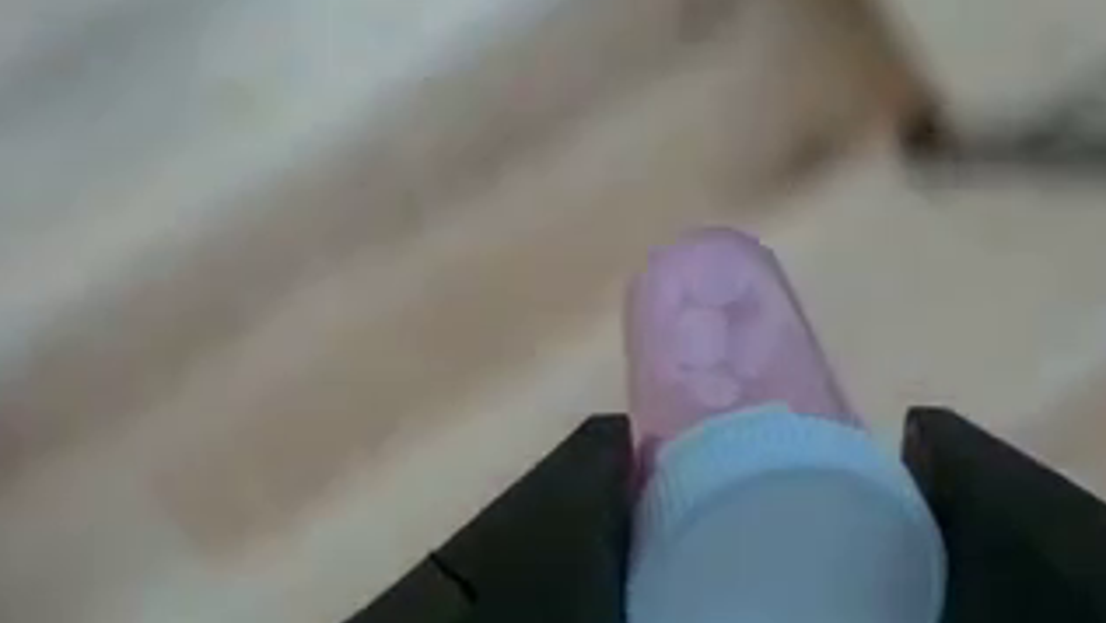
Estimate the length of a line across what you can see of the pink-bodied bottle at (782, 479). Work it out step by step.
Actual size: about 2.1 cm
Opposite edges: (638, 479), (908, 479)
Apparent size = 908 - 638 = 270 px
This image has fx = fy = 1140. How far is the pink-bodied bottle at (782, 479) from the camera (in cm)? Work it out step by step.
Depth = focal length * actual size / apparent size = 1140 * 2.1 / 270 = 8.9 cm
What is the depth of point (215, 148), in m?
0.275
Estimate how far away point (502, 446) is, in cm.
29.2
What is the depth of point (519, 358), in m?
0.291
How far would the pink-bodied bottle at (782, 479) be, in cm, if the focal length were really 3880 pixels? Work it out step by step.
Depth = focal length * actual size / apparent size = 3880 * 2.1 / 270 = 30.2 cm
